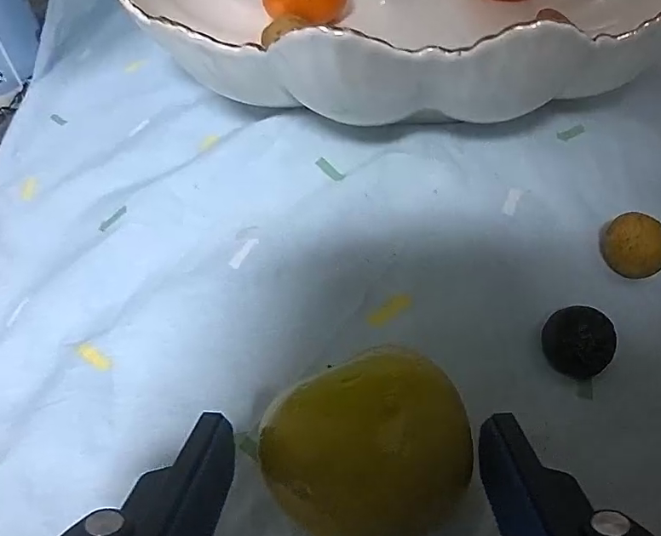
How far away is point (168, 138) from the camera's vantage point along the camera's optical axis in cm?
22.8

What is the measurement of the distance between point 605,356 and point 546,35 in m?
0.09

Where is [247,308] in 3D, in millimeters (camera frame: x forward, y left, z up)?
(166, 27, -13)

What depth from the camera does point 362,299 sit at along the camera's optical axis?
163mm

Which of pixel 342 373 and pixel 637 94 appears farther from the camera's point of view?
pixel 637 94

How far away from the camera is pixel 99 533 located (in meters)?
0.07

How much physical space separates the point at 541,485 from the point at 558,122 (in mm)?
167

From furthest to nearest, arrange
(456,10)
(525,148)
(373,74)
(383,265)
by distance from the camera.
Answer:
(456,10) > (525,148) > (383,265) > (373,74)

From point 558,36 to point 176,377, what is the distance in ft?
0.50

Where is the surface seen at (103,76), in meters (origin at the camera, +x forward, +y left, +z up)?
(0.283, 0.139, 0.118)

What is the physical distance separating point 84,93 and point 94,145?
0.06m

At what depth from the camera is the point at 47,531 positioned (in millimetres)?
126

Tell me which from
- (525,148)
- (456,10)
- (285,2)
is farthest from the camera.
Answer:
(456,10)

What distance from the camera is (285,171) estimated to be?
20.2cm

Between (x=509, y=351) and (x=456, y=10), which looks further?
(x=456, y=10)

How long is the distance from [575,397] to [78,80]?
12.41 inches

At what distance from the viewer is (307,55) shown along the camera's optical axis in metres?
0.14

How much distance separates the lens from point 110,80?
0.28m

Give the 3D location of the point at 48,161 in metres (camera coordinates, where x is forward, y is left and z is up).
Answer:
(0.237, 0.144, 0.055)

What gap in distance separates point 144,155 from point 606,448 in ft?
0.70

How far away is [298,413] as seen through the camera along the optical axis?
4.00 inches

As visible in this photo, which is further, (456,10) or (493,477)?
(456,10)

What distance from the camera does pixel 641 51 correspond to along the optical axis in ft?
0.50
